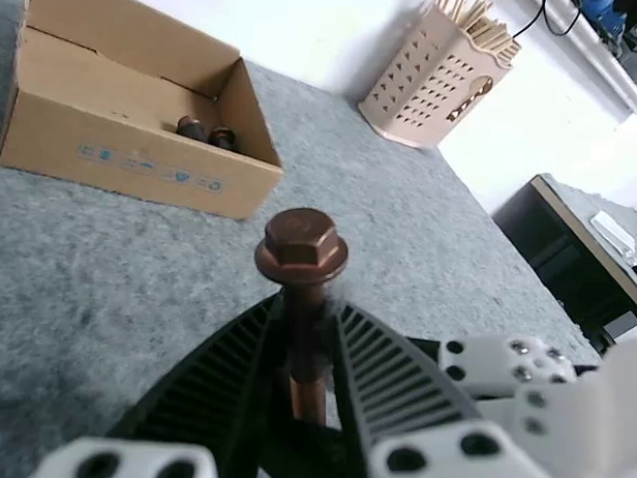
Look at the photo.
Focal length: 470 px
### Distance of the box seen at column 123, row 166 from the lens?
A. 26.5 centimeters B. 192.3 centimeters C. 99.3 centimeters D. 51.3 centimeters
A.

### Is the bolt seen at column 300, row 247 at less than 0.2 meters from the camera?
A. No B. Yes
B.

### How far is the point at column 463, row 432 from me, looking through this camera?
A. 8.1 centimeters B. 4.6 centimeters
A.

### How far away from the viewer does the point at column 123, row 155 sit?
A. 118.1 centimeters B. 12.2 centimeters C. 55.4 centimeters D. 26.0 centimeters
D.

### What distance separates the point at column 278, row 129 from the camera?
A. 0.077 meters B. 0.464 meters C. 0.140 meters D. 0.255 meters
B.

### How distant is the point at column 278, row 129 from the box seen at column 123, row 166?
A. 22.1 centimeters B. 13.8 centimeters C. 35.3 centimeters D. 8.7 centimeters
A.

